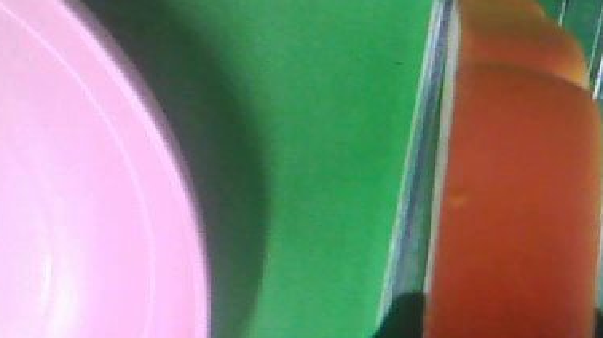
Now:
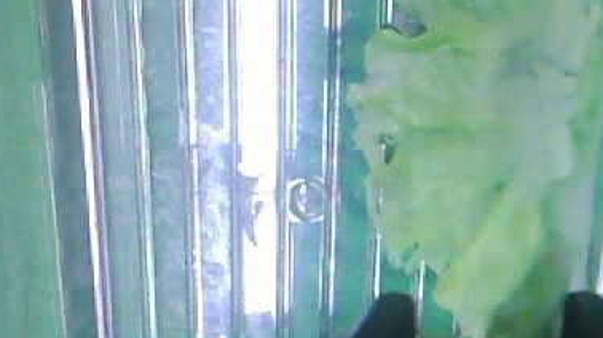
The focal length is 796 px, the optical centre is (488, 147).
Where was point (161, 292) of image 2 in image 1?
hidden
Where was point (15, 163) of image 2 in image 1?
[418, 104]
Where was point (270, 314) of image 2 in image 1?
hidden
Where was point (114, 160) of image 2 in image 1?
hidden
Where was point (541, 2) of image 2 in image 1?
out of view
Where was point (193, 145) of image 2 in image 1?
hidden
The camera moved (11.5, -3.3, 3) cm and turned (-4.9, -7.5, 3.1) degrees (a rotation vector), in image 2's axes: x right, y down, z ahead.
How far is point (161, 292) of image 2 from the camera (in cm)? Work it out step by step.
In image 1: hidden, so can't triangulate
Estimated depth ≈ 19.9 cm
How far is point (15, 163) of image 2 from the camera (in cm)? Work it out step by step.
In image 1: (418, 104)
Lens distortion: small
Without the rotation = (418, 104) rotated by (4.9, 7.5, -3.1) degrees = (518, 36)
Parallax in x = 518 - 15 = 503 px
Pixels from centre = 518 - 488 = 30 px
Depth = (focal length * move right - pixels from centre * move ahead) / parallax = (796 * 11.5 - 30 * 3) / 503 = (9154 - 90) / 503 = 9064 / 503 = 18.0 cm
